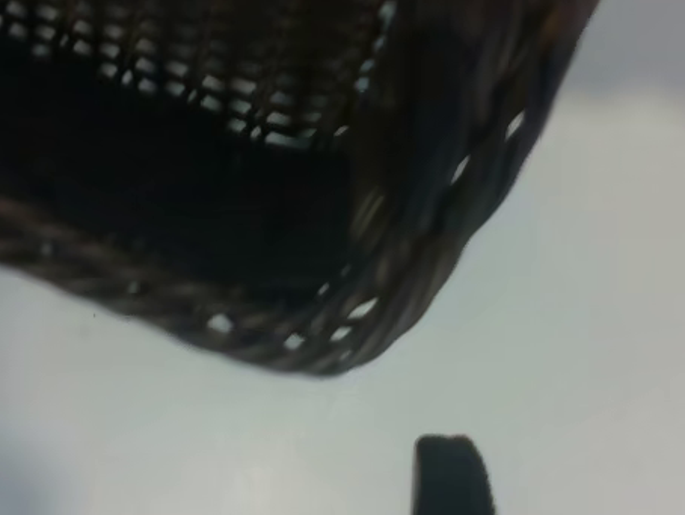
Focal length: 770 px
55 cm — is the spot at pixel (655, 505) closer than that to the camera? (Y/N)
Y
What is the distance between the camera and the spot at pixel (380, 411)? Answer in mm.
About 313 mm.
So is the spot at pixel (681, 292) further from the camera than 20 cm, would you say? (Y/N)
Y
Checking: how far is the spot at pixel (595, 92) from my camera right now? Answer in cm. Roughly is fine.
Close to 28 cm.
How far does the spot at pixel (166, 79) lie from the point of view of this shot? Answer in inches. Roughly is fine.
About 11 in.
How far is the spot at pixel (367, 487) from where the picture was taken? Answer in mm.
Depth: 317 mm.
